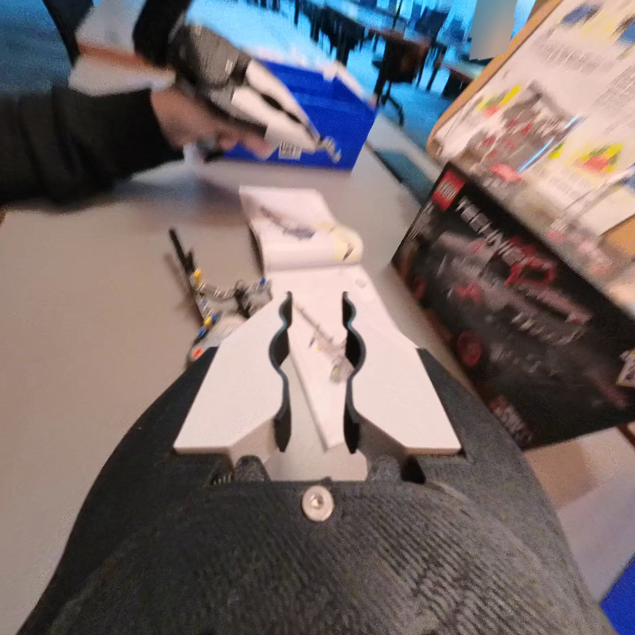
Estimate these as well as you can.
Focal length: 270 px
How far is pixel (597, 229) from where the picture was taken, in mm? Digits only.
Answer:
275
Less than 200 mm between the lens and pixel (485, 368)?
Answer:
no
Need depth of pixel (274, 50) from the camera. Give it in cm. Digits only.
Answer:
91.1
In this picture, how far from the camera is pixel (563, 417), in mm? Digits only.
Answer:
210
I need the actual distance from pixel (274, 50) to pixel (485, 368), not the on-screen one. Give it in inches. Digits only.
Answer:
47.3
